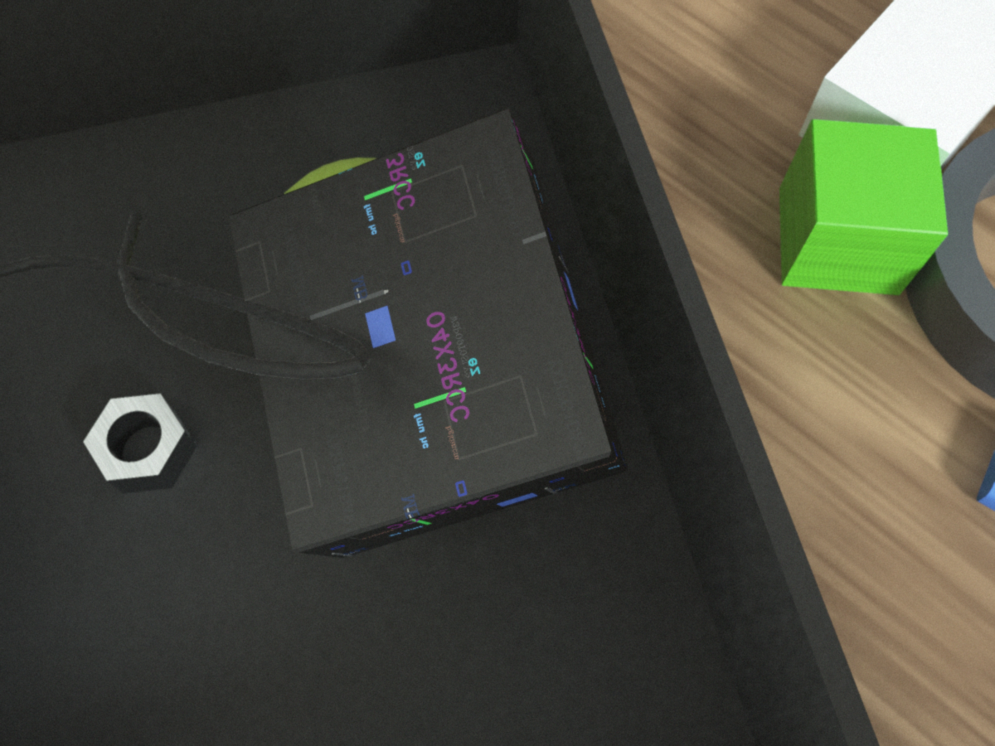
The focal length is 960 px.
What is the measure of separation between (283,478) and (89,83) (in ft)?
0.62

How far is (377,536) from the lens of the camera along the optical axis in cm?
22.1

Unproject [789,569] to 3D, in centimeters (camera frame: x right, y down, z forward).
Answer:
(6.4, 4.3, 21.0)

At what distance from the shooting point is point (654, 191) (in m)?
0.25

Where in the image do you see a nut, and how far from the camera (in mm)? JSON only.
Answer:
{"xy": [127, 423], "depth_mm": 293}

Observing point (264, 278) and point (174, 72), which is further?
point (174, 72)

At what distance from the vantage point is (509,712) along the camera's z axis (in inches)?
10.49

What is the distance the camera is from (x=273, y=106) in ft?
1.15

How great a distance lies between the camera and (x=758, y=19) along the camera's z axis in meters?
0.37

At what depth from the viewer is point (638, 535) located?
0.29 m

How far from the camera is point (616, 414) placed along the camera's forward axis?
0.990 feet

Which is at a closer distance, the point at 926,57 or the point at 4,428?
the point at 4,428

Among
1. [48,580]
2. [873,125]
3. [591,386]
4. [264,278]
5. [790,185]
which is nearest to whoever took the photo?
[591,386]

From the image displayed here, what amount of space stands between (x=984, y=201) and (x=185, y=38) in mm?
280

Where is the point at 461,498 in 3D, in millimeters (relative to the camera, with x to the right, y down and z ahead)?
(-8, 27, 206)

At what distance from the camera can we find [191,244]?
327 mm

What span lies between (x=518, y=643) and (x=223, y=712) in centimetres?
8.4

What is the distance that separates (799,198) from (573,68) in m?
0.09
